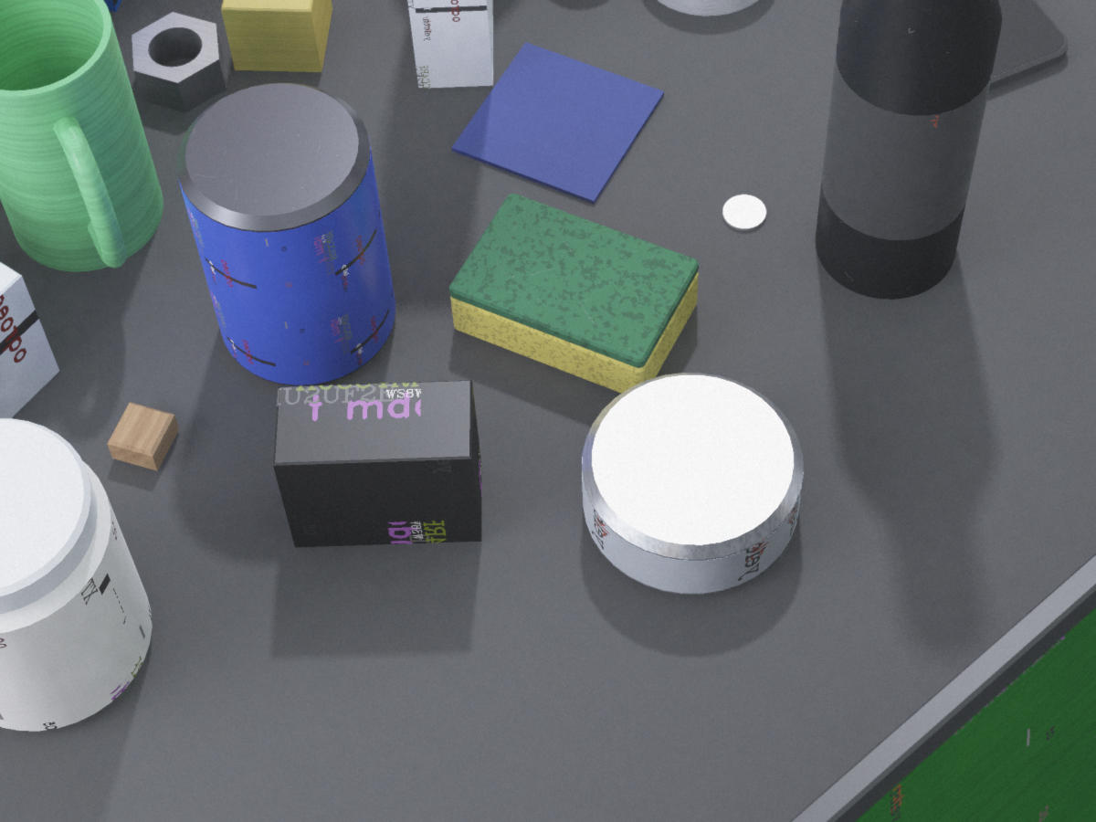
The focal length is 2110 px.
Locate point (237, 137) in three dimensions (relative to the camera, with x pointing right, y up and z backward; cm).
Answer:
(-11.9, 10.4, -80.7)

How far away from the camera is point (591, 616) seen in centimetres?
81.0

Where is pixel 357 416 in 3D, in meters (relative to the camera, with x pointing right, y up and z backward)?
(-0.071, -0.002, -0.791)

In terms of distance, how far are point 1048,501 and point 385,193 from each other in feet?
1.034

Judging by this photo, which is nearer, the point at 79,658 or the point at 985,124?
the point at 79,658

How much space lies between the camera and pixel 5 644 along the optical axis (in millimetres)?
729

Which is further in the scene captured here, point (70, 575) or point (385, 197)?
point (385, 197)

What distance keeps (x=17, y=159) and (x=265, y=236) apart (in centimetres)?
13.2

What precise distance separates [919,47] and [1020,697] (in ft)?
0.973

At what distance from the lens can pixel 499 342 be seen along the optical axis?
0.878m

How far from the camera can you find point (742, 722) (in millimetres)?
783

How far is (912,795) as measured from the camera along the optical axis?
0.544 meters

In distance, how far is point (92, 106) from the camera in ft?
2.761

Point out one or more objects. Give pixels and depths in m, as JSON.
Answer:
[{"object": "block", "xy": [143, 436], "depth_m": 0.848}, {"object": "sponge", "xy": [574, 294], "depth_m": 0.860}]

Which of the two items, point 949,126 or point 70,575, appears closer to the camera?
point 70,575

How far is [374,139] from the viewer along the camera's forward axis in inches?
37.37

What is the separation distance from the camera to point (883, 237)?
2.808 feet

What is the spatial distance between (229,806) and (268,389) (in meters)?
0.185
